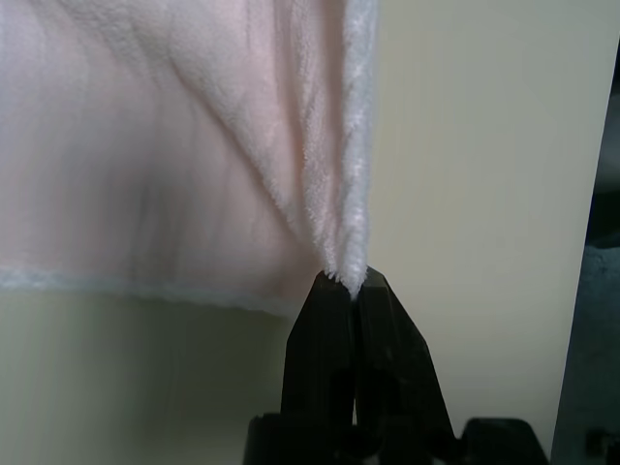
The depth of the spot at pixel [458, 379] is 17.7cm.
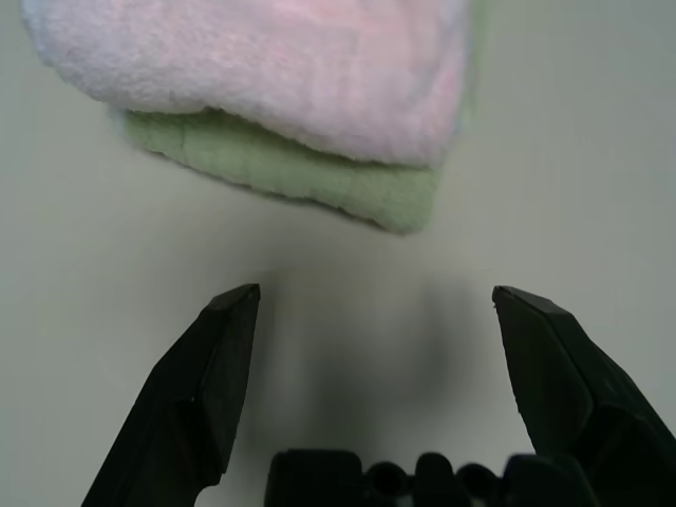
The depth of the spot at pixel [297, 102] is 13.0cm.
